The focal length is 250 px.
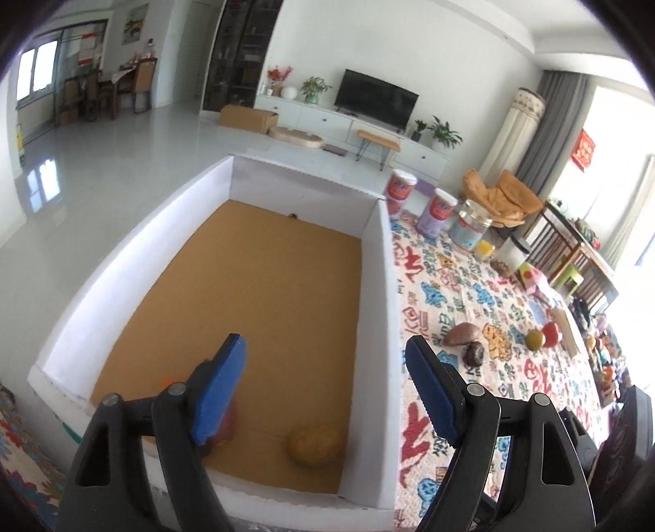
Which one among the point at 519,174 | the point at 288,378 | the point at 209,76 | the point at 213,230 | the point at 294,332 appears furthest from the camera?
the point at 209,76

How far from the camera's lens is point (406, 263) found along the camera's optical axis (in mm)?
506

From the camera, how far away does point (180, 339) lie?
259 millimetres

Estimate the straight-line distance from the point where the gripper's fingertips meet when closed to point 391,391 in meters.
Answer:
0.107

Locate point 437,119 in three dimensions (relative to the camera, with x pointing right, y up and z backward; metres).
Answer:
(1.295, 1.737, -2.302)

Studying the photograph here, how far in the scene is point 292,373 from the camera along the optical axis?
0.277 metres

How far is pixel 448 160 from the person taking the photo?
8.247 ft

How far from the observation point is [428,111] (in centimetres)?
229.9

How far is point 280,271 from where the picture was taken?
38.3 centimetres

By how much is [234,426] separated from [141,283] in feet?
0.683

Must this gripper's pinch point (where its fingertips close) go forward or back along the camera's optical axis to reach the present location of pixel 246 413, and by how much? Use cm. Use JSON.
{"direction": "forward", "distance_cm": 9.7}

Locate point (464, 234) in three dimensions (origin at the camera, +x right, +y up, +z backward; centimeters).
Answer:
(36.4, 9.5, -58.5)

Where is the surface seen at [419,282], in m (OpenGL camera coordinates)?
(0.187, -0.022, -0.474)

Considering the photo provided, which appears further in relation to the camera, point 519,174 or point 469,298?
point 519,174

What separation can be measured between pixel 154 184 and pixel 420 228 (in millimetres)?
1714

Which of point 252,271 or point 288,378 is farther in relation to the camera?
point 252,271

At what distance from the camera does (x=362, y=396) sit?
243 mm

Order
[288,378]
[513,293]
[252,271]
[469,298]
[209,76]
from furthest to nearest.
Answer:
[209,76] → [513,293] → [469,298] → [252,271] → [288,378]

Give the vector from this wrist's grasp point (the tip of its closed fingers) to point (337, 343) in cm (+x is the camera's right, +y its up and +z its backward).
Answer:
(1.7, -6.0, -19.3)

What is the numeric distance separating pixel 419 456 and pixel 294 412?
169 mm

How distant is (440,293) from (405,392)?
9.51 inches

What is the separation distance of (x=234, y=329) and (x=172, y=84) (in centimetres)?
454.5

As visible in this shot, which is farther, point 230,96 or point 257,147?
point 230,96

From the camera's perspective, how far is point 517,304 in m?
0.539

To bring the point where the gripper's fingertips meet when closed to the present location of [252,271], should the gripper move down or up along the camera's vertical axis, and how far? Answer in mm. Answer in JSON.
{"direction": "up", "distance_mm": 34}

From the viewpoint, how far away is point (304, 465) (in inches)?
7.90

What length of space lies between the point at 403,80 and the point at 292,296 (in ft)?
9.739
